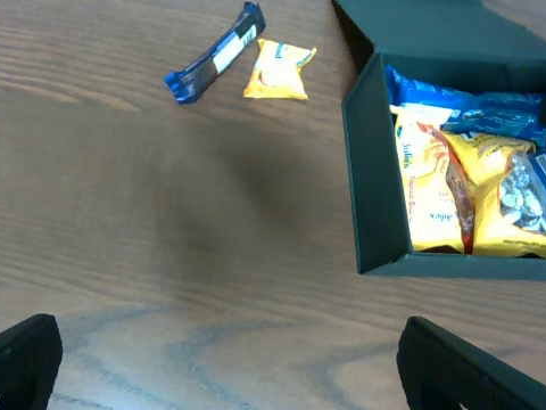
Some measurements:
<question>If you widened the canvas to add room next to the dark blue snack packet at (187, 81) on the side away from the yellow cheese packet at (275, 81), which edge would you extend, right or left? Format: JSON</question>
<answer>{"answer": "left"}</answer>
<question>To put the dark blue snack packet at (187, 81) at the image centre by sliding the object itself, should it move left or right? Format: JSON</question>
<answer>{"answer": "right"}</answer>
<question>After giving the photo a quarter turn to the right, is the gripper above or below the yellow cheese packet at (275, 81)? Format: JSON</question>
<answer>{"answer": "above"}</answer>
